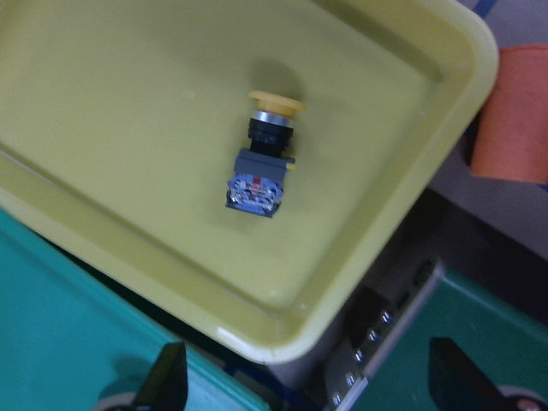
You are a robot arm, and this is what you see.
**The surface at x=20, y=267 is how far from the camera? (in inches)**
11.7 inches

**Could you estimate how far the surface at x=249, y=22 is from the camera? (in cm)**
27.0 centimetres

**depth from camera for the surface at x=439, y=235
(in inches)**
11.2 inches

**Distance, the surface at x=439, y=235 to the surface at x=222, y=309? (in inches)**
6.4 inches

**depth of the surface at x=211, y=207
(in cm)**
28.8 centimetres

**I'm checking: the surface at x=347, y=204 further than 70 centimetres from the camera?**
nope

